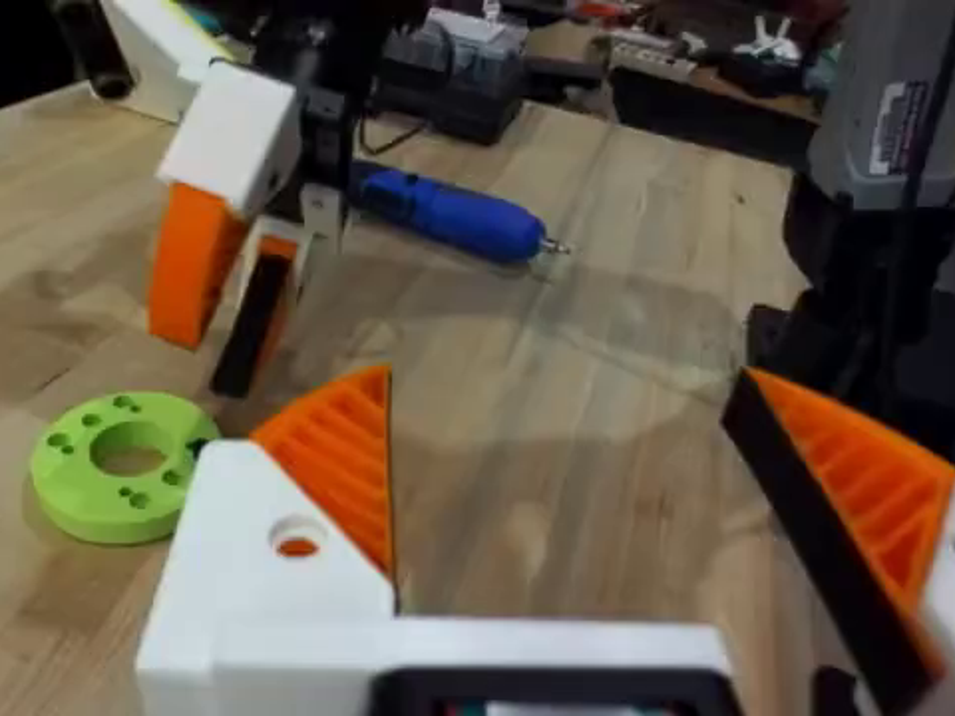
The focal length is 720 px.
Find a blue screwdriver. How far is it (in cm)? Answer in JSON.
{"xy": [474, 221], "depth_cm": 57.1}
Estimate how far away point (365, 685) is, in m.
0.121
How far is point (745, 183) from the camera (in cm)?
81.0
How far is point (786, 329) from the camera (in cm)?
47.2
